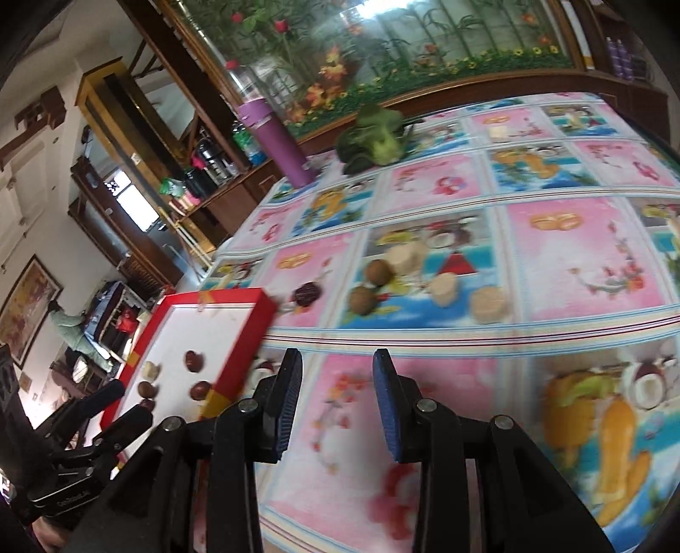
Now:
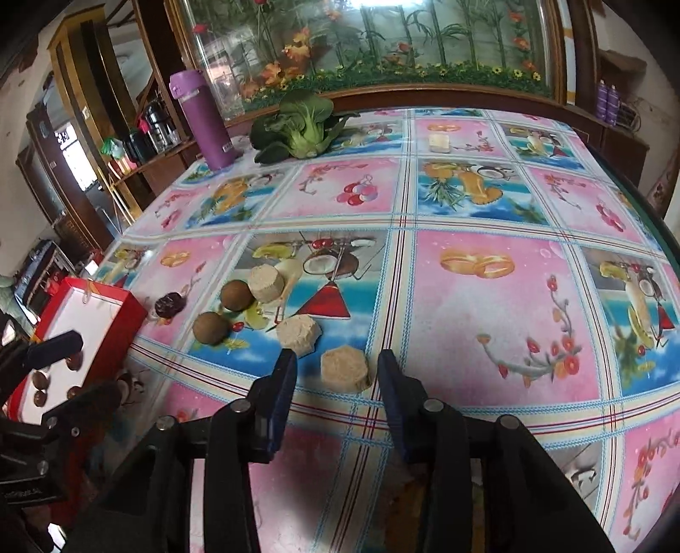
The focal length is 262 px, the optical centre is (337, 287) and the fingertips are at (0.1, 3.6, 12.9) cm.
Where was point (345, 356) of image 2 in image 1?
[488, 293]
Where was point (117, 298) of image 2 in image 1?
[240, 301]
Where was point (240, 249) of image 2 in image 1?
[363, 241]
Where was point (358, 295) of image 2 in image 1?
[478, 257]
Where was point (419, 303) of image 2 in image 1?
[525, 254]
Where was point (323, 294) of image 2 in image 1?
[452, 260]
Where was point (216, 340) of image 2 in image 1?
[366, 311]
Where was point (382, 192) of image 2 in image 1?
[468, 181]
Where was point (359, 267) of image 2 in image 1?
[473, 237]
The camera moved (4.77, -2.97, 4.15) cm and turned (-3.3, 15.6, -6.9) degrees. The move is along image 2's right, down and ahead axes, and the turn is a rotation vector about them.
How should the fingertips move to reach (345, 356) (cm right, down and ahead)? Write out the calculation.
In image 1: (488, 293)
Lens distortion: noticeable, but triangulation still works here
Corrected for the turn = (488, 293) rotated by (3.3, -15.6, 6.9) degrees = (403, 290)
Disparity in y = 290 - 356 = -66 px
Pixels from centre = 290 - 287 = 3 px
Depth = (focal length * move down - pixels from centre * move ahead) / disparity = (262 * (-2.97) - 3 * 4.15) / (-66) = (-778.14 - 12.45) / (-66) = -790.59 / (-66) = 12.0 cm
Right of the camera = (x - centre x) * depth / focal length = (345 - 337) * 12.0 / 262 = 0.4 cm
Down from the camera = (y - centre y) * depth / focal length = (356 - 287) * 12.0 / 262 = 3.2 cm
From the fingertips = (right, down, depth) - fingertips = (0.4, 3.2, 12.0) - (0.1, 3.6, 12.9) = (0.3, -0.4, -0.9) cm
Would closing now pinch that exact spot? yes
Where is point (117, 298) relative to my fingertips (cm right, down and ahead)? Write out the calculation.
In image 1: (240, 301)
Lens distortion: too large to triangulate
Depth by eye: about 20.4 cm
Right of the camera: about -23.1 cm
Down from the camera: about 1.1 cm
From the fingertips = (right, down, depth) - fingertips = (-23.1, 1.1, 20.4) - (0.1, 3.6, 12.9) = (-23.2, -2.5, 7.5) cm
Would closing now pinch that exact spot? no
